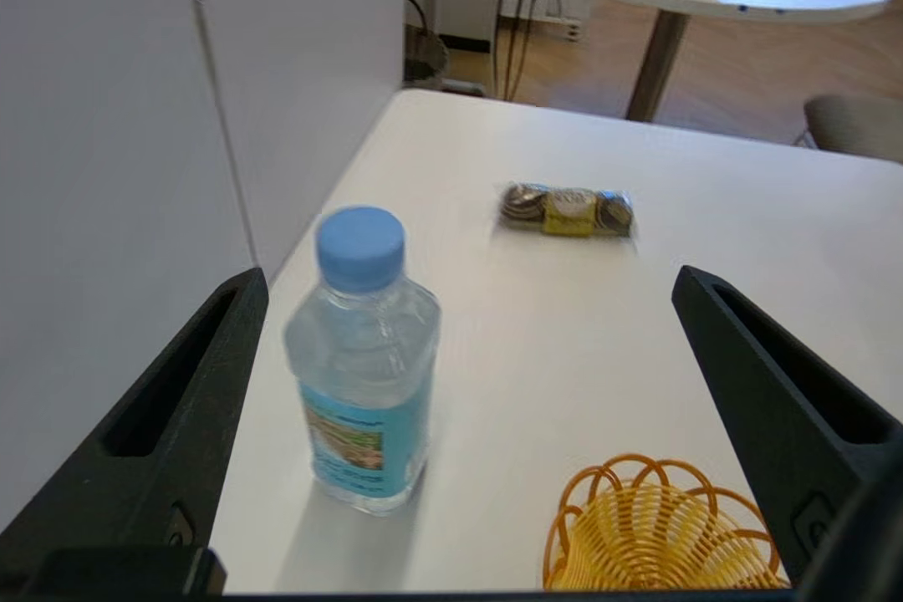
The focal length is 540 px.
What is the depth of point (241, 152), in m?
0.333
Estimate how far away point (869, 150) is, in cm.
116.9
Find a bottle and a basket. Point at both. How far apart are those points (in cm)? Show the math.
Bottle: pixel (364, 327), depth: about 20.4 cm
Basket: pixel (642, 533), depth: about 26.7 cm
Offset in the image plane: about 16.7 cm
Depth offset = 26.7 - 20.4 = 6.3 cm
Distance = sqrt(offset in the image plane^2 + depth offset^2) = sqrt(16.7^2 + 6.3^2) = 17.8 cm
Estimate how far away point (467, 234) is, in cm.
46.7
